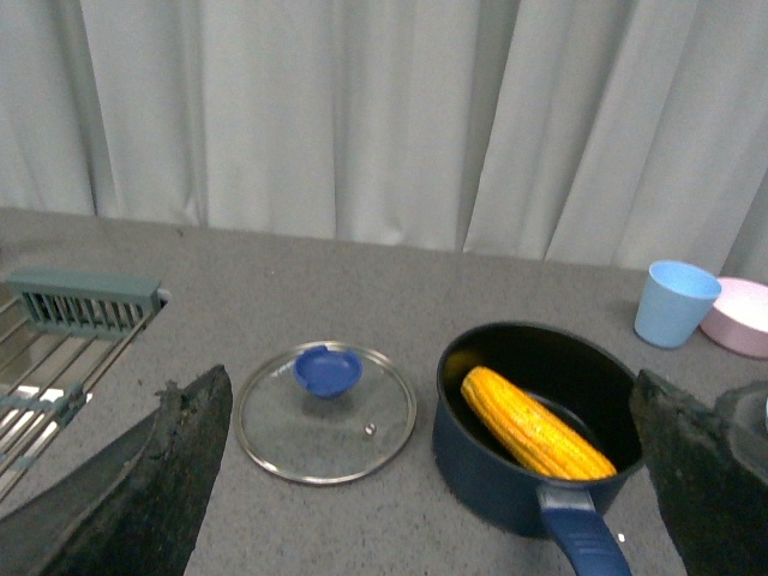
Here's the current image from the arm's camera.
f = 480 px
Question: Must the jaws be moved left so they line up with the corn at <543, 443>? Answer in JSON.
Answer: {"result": false}

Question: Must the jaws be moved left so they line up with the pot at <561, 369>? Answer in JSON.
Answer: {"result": false}

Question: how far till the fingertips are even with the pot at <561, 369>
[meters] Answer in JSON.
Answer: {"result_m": 0.273}

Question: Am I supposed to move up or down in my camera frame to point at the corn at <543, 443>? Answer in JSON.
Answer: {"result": "down"}

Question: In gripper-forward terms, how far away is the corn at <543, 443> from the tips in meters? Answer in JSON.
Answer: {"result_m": 0.178}

